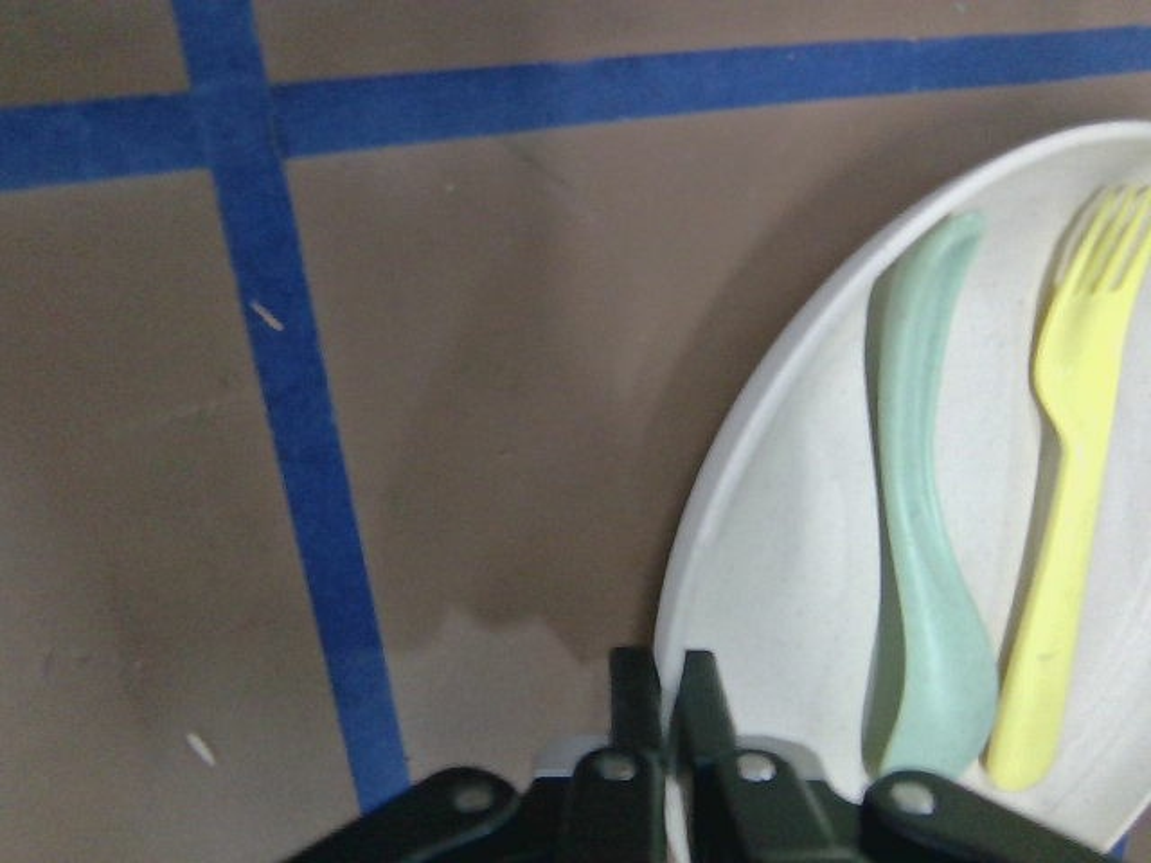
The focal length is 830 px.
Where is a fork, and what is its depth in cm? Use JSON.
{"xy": [1076, 364], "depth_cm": 17.6}
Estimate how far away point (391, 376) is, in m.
0.140
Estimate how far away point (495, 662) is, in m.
0.165
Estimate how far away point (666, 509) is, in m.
0.173
